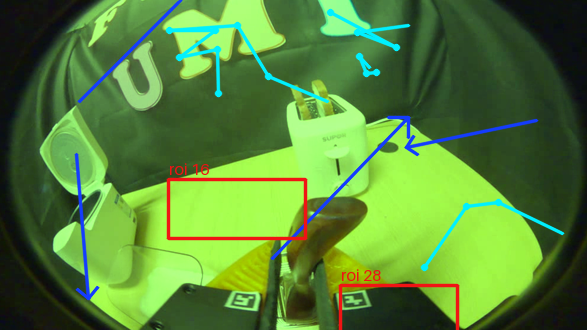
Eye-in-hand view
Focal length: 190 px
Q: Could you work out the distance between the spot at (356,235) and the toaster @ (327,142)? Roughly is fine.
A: 7 inches
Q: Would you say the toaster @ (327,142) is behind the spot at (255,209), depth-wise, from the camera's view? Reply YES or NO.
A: NO
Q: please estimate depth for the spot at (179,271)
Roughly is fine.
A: 10 inches
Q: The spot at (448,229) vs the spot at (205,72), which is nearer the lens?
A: The spot at (448,229)
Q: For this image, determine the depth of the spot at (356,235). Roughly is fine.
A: 11 inches
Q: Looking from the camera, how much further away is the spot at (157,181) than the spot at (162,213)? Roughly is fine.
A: 12 inches
